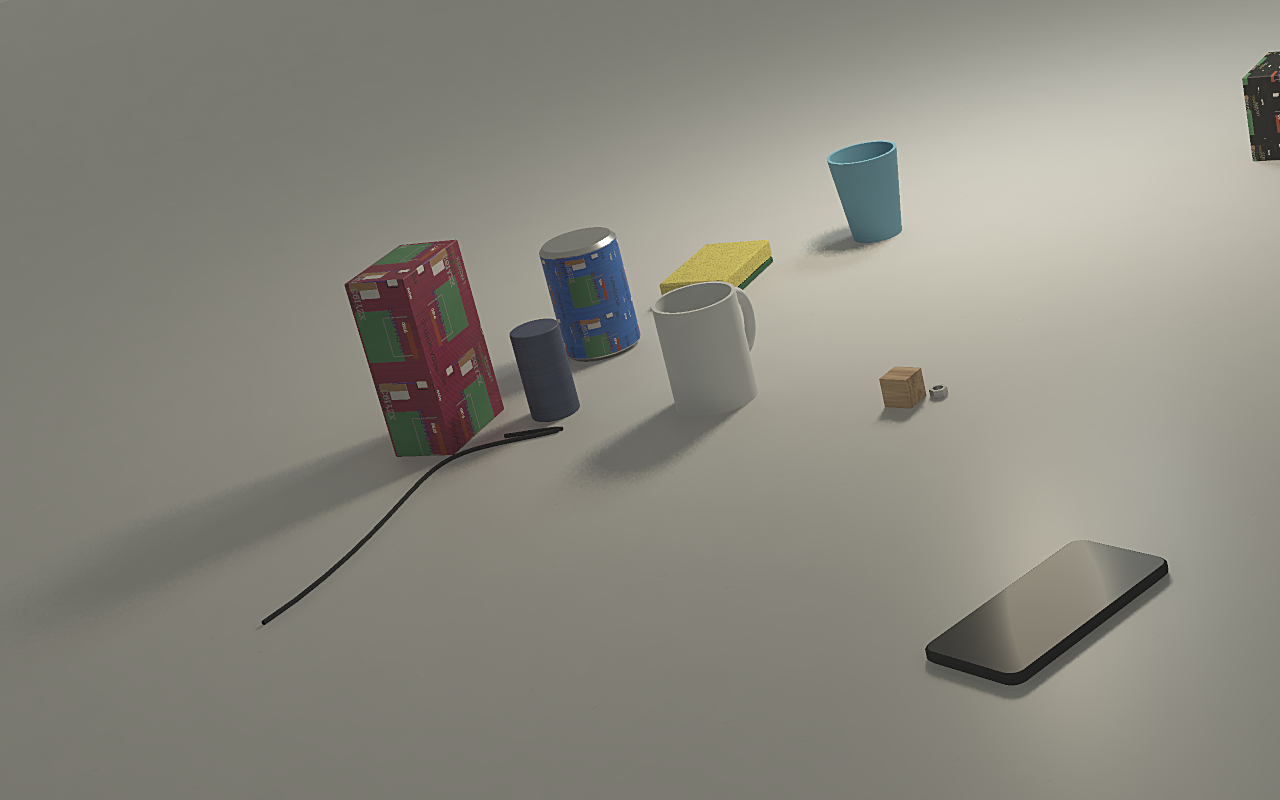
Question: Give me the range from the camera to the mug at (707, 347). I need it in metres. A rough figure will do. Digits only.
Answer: 1.7

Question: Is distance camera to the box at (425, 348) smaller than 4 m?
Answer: Yes.

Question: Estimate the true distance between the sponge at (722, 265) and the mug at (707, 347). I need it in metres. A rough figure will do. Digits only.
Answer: 0.3

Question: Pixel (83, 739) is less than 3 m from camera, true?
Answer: Yes.

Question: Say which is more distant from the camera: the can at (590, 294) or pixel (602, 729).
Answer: can at (590, 294)

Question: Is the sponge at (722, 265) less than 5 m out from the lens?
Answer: Yes.

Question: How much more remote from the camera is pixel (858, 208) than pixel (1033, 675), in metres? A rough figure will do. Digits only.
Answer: 0.8

